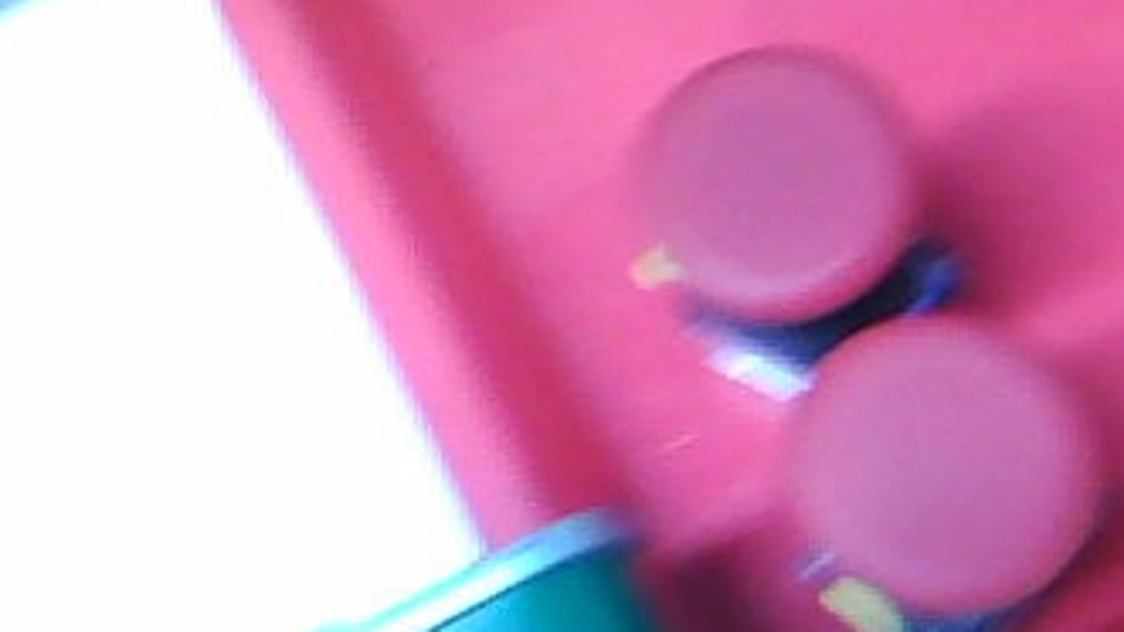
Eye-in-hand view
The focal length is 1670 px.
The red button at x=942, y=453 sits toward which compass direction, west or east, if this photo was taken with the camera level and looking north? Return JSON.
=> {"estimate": "east"}
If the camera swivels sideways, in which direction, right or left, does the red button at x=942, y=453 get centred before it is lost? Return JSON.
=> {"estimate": "right"}
